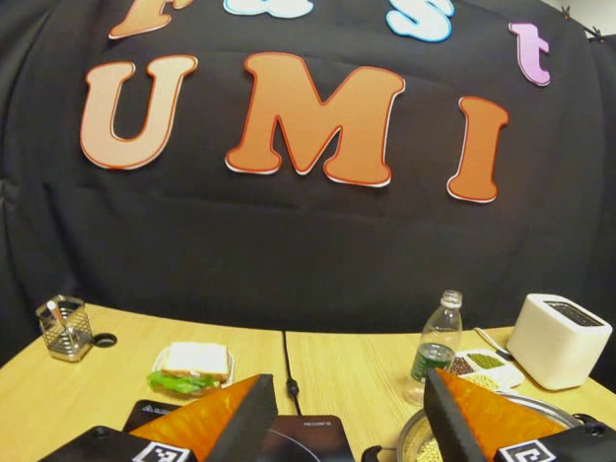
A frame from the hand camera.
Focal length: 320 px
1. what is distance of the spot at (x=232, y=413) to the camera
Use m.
0.105 m
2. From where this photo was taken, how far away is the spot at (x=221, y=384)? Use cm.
42.2 cm
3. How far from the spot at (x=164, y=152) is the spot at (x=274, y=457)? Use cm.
65.4 cm
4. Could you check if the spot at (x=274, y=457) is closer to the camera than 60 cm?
yes
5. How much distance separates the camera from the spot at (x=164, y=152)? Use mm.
619 mm
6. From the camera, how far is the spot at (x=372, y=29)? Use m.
0.612 m
